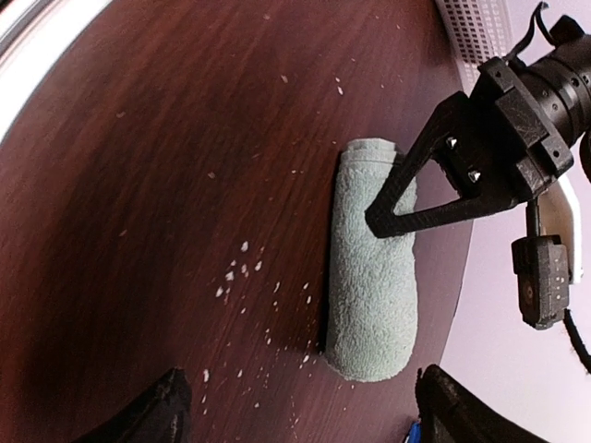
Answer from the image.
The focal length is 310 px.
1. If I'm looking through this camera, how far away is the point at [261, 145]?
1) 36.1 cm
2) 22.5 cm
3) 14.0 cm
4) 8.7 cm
3)
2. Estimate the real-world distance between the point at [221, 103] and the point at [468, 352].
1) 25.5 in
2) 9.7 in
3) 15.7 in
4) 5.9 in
1)
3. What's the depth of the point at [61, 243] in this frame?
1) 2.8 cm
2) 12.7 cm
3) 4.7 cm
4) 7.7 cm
4)
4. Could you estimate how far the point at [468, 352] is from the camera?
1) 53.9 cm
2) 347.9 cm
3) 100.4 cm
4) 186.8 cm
1)
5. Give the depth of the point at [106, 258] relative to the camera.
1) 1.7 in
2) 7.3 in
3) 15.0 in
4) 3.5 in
4)
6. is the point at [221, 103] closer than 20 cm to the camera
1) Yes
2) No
1)
